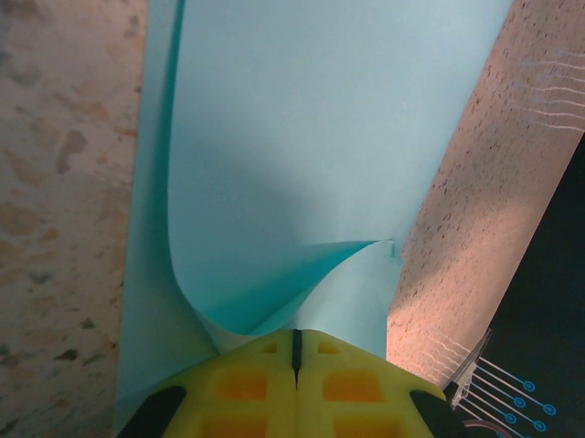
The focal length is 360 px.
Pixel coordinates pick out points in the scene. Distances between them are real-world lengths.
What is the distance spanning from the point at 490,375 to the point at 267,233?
731 mm

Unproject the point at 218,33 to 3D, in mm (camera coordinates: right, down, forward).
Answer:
(-10, -25, 47)

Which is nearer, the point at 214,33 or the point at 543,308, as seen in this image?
the point at 214,33

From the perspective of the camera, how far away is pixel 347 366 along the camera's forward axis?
7.1 centimetres

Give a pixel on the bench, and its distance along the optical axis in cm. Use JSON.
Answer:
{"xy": [55, 182], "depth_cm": 4.0}

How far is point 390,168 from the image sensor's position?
0.099 m

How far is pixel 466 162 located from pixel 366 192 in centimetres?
8.1

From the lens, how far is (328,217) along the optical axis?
0.086 meters

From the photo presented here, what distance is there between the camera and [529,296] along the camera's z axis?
593 millimetres

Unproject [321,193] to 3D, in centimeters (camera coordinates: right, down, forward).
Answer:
(0.6, -0.5, 7.9)

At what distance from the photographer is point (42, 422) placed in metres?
0.051

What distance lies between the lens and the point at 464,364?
509mm

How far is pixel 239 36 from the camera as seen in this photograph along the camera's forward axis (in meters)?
0.049

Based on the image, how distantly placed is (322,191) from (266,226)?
1.7 centimetres

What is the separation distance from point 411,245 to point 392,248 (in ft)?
0.073

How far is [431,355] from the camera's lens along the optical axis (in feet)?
0.911

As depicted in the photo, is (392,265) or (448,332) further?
(448,332)

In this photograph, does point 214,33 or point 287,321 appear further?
point 287,321
